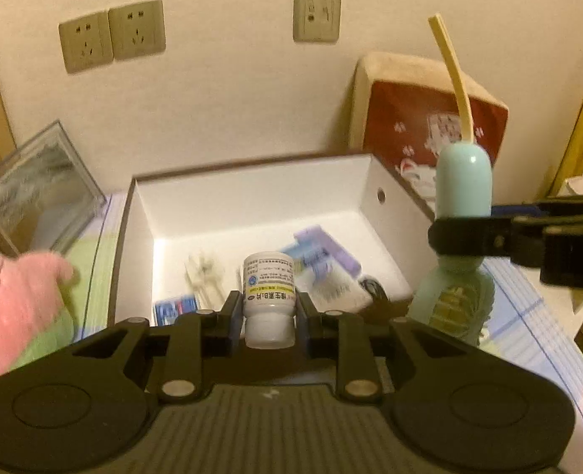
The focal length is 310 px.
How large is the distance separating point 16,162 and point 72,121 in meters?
0.131

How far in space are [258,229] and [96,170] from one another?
31.8 centimetres

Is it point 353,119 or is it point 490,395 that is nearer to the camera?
point 490,395

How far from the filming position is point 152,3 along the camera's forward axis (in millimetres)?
334

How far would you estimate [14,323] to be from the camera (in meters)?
0.196

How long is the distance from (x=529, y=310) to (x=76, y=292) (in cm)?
66.3

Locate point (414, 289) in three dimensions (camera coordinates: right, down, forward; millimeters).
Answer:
(163, 70, 388)

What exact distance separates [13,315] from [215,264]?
23.7cm

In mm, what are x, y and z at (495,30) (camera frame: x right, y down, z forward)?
(530, -506, 534)

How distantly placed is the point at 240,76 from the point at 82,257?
38.9 centimetres

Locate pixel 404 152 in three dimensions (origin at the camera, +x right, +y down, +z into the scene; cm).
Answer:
(17.1, -12.4, 43.8)

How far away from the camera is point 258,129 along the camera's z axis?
0.544 m

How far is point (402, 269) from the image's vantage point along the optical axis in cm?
41.2

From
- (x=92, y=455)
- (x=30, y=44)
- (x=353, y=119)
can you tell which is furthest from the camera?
(x=353, y=119)

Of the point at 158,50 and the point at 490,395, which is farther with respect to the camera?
the point at 158,50

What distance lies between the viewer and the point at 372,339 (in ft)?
0.300

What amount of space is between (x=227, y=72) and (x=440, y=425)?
20.71 inches

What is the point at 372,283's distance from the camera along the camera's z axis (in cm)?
39.6

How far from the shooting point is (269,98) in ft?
1.679

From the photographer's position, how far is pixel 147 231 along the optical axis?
1.324ft

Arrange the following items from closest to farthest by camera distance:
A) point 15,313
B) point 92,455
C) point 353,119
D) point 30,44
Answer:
1. point 92,455
2. point 15,313
3. point 30,44
4. point 353,119

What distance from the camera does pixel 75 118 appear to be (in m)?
0.401

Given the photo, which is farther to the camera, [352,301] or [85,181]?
[85,181]
